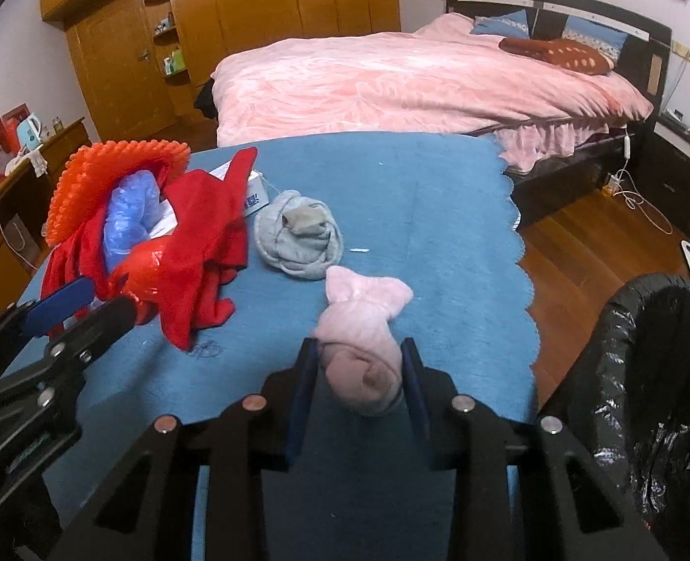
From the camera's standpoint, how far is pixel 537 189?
739mm

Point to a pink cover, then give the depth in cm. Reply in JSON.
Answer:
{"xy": [406, 71], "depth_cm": 51.4}

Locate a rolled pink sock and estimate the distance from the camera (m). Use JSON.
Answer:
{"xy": [365, 340], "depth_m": 0.110}

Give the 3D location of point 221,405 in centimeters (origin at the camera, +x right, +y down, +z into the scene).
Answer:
(-6.5, 6.5, 13.7)

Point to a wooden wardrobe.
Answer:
(258,12)

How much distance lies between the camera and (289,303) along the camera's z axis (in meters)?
0.175

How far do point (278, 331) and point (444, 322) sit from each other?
3.60 inches

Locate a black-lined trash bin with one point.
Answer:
(674, 394)

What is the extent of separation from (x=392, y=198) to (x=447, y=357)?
0.137 m

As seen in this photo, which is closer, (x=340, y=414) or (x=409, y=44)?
(x=340, y=414)

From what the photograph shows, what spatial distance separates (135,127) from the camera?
242.4 centimetres

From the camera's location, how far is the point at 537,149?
656mm

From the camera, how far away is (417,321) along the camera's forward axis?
156 mm

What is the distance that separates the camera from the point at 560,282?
71.8 cm

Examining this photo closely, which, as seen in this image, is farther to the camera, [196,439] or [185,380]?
[185,380]

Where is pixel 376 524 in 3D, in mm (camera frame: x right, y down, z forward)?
(11, 101, 94)

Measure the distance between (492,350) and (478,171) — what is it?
179mm

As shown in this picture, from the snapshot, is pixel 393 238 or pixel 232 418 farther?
pixel 393 238

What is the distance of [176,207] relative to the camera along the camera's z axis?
167mm

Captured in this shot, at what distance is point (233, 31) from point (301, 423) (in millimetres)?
3127

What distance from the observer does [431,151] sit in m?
0.277
